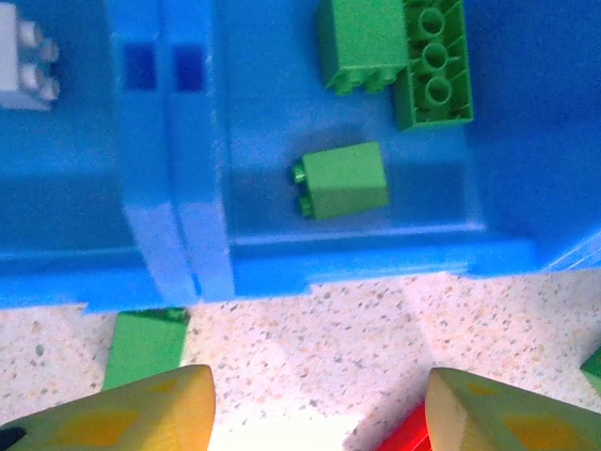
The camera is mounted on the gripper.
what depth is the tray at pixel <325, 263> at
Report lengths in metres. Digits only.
0.161
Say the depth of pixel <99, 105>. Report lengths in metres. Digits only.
0.193
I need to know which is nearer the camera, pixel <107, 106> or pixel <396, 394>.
pixel <107, 106>
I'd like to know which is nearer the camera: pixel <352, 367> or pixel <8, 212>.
pixel <8, 212>
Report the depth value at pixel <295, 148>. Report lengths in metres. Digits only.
0.208
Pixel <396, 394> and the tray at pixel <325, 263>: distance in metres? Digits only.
0.112
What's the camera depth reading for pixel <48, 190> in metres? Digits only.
0.191
